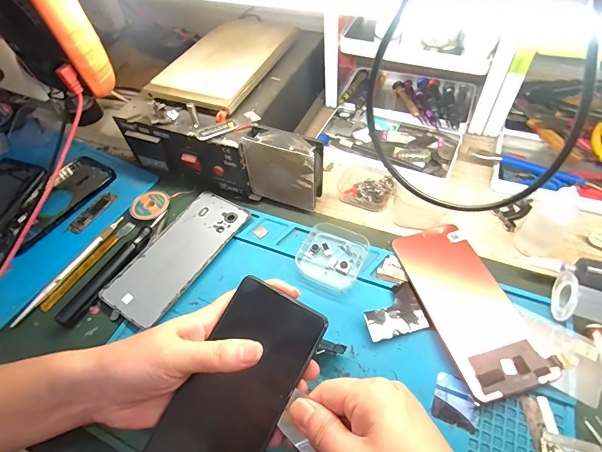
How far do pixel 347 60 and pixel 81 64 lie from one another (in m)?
0.319

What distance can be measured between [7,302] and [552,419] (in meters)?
0.508

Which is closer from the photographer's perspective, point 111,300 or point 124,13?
point 111,300

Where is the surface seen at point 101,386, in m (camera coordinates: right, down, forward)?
(-0.137, 0.111, 0.238)

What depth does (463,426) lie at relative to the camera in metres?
0.265

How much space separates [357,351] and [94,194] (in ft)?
1.226

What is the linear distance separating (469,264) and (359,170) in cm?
17.4

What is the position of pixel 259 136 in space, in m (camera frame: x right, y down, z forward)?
(-0.043, -0.094, 0.362)

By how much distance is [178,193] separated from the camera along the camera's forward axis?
42.9 cm

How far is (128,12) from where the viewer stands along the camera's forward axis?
0.660m

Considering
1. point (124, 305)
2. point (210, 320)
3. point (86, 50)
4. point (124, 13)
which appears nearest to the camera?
point (210, 320)

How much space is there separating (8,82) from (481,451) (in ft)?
1.927

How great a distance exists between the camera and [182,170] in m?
0.438

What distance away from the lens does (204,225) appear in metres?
0.393

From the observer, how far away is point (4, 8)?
283mm

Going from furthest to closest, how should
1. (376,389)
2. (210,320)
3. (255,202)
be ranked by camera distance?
(255,202), (210,320), (376,389)

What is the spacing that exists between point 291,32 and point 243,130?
18.8cm

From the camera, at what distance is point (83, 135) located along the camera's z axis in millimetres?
509

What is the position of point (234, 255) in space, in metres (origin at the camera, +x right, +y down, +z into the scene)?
(-0.071, 0.032, 0.373)

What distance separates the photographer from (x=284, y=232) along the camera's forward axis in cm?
38.4

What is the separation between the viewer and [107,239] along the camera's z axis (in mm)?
401

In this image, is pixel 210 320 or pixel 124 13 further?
pixel 124 13

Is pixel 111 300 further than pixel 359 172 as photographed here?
No
